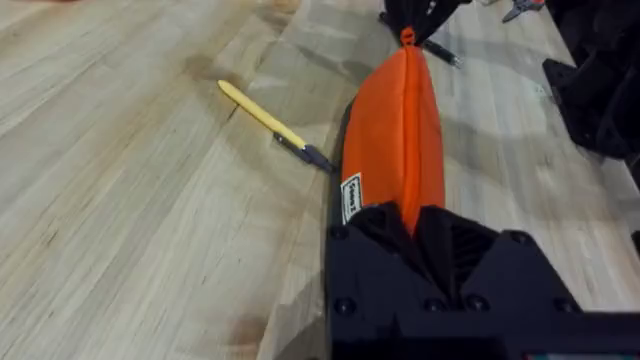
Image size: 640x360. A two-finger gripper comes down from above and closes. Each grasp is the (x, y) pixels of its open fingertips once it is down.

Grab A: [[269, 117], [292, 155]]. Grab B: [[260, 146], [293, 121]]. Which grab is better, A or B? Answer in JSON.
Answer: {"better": "B", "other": "too_narrow"}

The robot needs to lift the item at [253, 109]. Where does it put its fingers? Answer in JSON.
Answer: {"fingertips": [[259, 134], [282, 120]]}

